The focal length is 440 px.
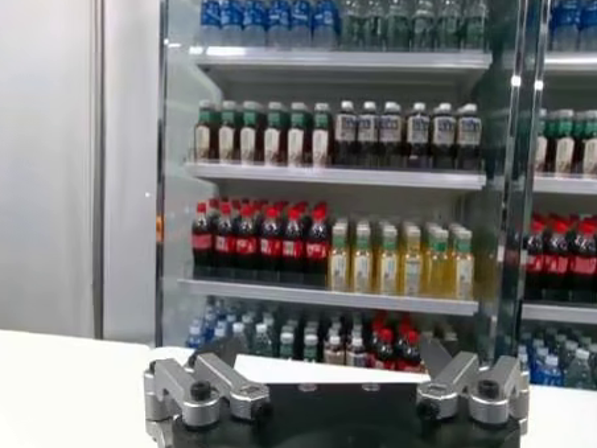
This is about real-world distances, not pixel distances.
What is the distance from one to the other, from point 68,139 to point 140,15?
527 millimetres

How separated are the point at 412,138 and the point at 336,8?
0.406 meters

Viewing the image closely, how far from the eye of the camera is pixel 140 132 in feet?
5.274

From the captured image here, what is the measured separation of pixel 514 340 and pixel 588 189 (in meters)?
0.427

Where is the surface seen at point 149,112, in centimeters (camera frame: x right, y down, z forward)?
(-53.9, -40.1, 159.1)

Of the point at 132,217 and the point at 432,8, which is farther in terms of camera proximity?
the point at 132,217

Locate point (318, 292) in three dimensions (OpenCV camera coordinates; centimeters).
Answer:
(5.6, 18.6, 116.9)

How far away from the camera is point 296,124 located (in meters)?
1.230

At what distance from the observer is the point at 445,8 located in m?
1.159

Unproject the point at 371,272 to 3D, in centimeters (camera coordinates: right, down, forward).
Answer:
(20.2, 13.5, 118.9)

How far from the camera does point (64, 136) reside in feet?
5.385

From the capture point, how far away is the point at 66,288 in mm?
1739

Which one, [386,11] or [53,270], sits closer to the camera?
[386,11]

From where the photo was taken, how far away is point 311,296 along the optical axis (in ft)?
3.869

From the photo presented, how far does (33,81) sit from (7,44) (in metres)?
0.157

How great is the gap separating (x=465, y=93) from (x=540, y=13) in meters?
0.336

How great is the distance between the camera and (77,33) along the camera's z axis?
5.171 feet

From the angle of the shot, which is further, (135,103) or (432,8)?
(135,103)

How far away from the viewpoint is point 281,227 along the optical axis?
1.227 meters

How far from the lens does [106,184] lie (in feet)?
5.372

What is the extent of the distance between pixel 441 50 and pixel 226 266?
848 millimetres
